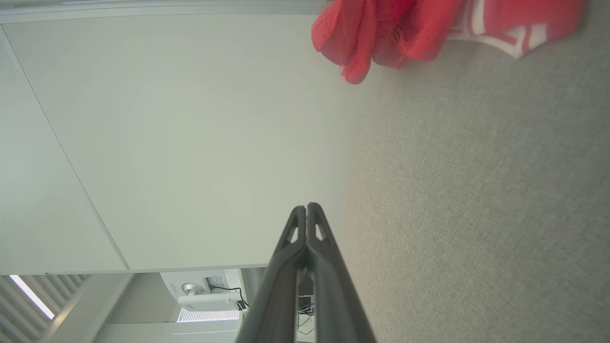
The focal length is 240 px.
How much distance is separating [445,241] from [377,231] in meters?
0.129

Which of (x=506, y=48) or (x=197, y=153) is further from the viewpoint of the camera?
(x=197, y=153)

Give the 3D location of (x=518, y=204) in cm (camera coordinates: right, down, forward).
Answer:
(12.4, 0.7, 13.2)

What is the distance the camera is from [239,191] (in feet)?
2.965

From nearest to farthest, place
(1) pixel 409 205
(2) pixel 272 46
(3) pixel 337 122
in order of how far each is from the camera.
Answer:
1. (1) pixel 409 205
2. (2) pixel 272 46
3. (3) pixel 337 122

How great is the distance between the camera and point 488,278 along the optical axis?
15.4cm

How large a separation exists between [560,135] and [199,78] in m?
0.789

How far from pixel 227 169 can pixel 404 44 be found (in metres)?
0.766

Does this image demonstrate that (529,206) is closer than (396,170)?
Yes

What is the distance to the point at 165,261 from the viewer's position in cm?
106.2

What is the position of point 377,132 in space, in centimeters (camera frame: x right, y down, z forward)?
(9.5, -7.8, 30.5)

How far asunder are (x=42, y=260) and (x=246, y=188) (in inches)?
39.01

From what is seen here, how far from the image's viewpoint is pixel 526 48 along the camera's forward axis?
11.8 centimetres

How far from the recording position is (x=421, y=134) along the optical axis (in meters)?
0.210

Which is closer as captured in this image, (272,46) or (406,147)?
(406,147)

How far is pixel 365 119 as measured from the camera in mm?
354

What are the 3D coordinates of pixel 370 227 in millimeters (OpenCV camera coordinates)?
(95, 53, 341)

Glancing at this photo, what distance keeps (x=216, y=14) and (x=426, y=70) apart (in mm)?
651

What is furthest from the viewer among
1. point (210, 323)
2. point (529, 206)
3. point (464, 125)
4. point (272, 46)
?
point (210, 323)

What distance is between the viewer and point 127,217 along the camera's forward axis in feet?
3.019

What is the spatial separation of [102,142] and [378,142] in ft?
2.932

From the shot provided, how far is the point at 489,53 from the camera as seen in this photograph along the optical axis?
14.0 cm

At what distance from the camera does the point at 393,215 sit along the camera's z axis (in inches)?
10.50
